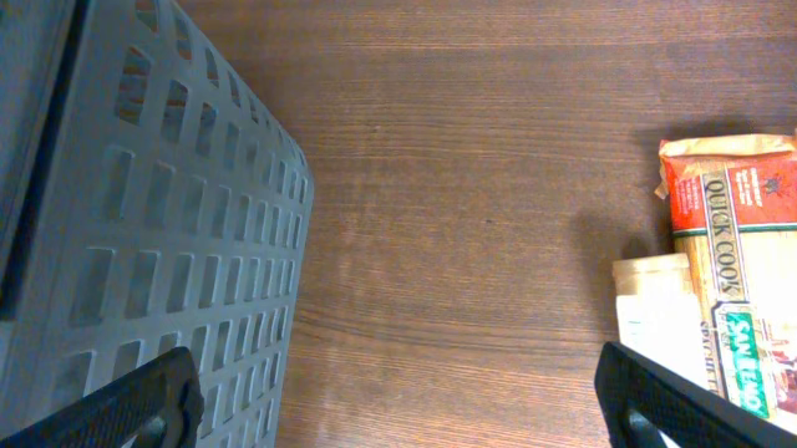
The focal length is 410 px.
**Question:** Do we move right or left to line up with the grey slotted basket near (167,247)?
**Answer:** Left

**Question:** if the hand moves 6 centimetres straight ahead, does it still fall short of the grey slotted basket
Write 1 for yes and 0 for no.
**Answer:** 1

